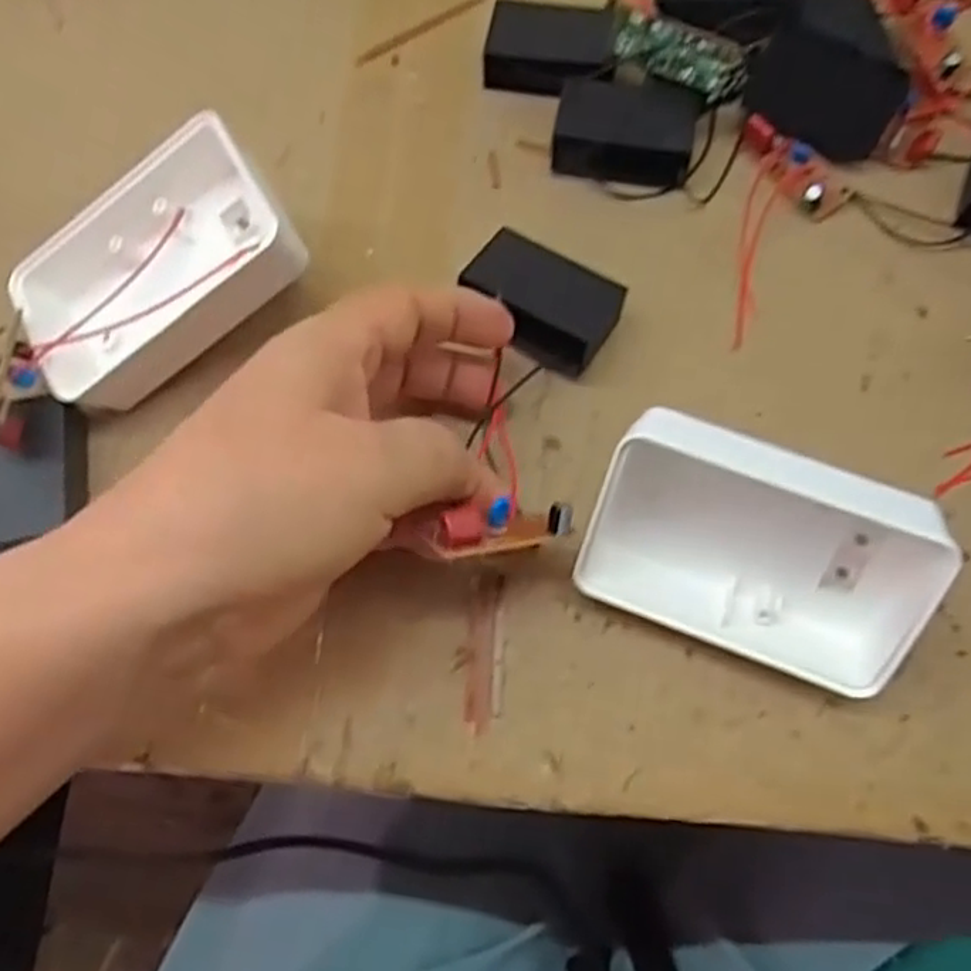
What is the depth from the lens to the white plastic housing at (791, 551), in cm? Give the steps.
Edge pixels: (599, 493), (933, 616)
Physical span parallel to the image plane ~ 10.0 cm
Span in the image = sqrt((933 - 599)**2 + (616 - 493)**2) = 356 px
Focal length ~ 910 px
Distance from the camera = focal length * physical span / span in the image = 910 * 10.0 / 356 = 25.6 cm
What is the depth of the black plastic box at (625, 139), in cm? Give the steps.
Edge pixels: (552, 133), (695, 133)
Physical span parallel to the image plane ~ 5.1 cm
Span in the image = 695 - 552 = 143 px
Distance from the camera = focal length * physical span / span in the image = 910 * 5.1 / 143 = 32.5 cm
